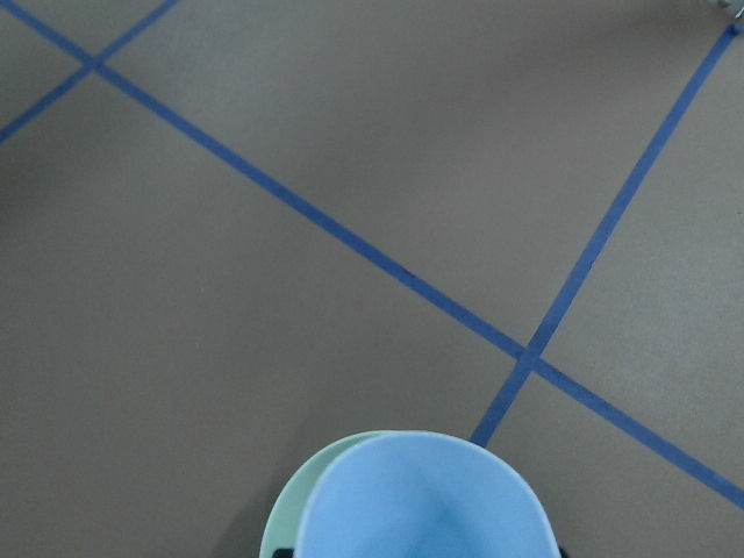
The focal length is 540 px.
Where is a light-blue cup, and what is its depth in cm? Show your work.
Position in the image: (433, 473)
Endpoints: (309, 494), (534, 494)
Apparent size = 534 − 309 = 225 px
True size ≈ 8.1 cm
Distance from the camera = focal length × true size / apparent size = 540 × 8.1 / 225 = 19.4 cm
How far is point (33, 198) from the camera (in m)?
0.443
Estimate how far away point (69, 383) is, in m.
0.368
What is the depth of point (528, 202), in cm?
42.5
